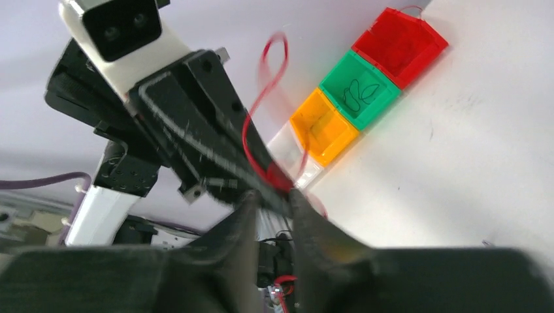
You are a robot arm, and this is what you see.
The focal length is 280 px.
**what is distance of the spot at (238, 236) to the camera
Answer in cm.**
8.4 centimetres

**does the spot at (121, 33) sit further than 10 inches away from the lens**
no

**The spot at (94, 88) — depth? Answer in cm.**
22.2 centimetres

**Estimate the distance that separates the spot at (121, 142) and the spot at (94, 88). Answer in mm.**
64 millimetres

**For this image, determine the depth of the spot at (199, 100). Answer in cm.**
18.0 centimetres

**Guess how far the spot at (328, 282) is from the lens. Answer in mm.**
47 millimetres

